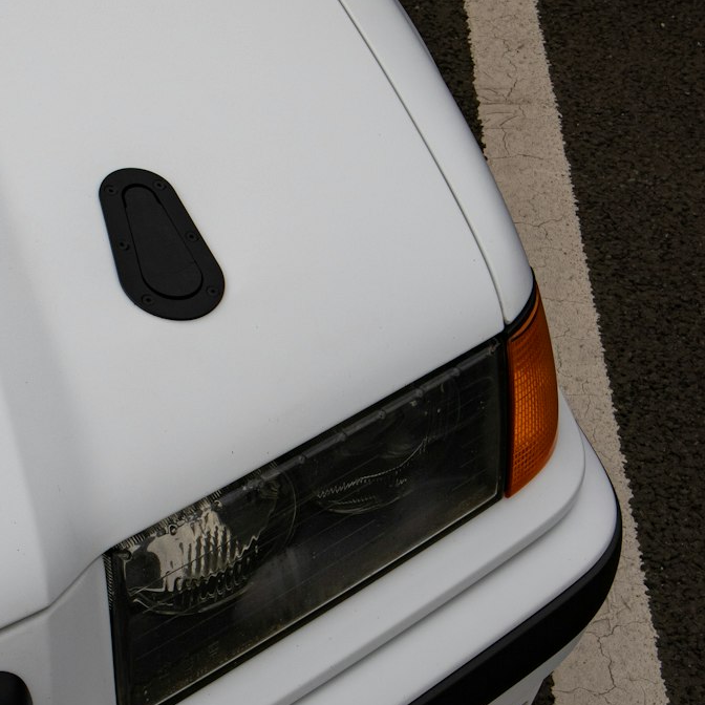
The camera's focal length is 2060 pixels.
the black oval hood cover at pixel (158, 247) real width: 0.07 m
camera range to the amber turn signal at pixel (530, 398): 1.63 m
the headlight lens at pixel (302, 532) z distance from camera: 1.52 m
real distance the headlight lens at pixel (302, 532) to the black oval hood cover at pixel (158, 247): 0.24 m
